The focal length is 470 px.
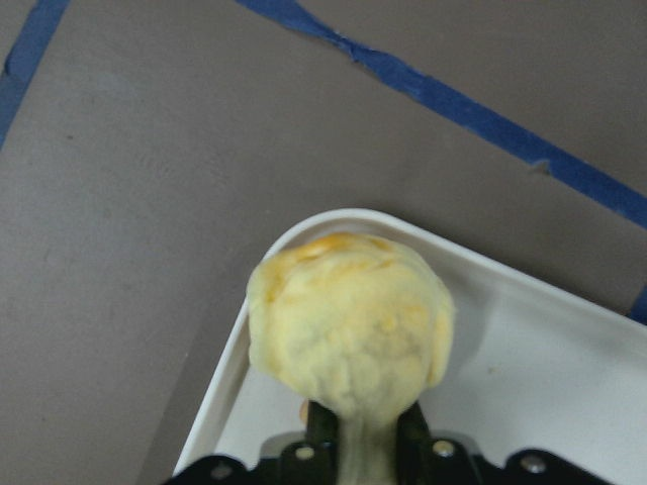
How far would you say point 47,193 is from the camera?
0.166 m

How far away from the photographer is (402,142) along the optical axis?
165 millimetres

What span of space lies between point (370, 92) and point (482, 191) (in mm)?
53

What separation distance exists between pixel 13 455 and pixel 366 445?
0.140m

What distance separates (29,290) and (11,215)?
1.08 inches

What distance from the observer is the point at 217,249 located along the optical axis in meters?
0.169

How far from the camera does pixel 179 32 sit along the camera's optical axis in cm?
16.0

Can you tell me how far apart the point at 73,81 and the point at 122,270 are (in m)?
0.068

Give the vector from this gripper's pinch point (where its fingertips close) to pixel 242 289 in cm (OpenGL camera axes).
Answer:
(-4.2, 4.1, -1.0)

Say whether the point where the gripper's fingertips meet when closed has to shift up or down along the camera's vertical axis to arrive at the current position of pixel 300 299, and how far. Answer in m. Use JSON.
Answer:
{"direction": "up", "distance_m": 0.042}

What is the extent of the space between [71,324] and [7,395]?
37 mm

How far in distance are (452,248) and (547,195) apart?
0.136ft

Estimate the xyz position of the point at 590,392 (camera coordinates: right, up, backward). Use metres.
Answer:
(0.098, -0.055, -0.173)

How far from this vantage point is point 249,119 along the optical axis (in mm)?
164

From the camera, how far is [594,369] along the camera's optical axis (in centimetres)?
17.2

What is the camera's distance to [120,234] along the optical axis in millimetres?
168

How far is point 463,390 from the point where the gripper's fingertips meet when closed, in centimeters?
4.1

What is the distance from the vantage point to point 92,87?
162 millimetres

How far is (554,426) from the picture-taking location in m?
0.174

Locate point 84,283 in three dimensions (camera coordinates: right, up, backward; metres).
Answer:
(-0.087, -0.014, -0.170)

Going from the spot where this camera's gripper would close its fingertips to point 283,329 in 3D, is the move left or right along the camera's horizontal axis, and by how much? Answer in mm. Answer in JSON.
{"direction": "left", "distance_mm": 24}

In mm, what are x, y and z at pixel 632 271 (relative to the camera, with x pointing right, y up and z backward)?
(113, -10, -171)
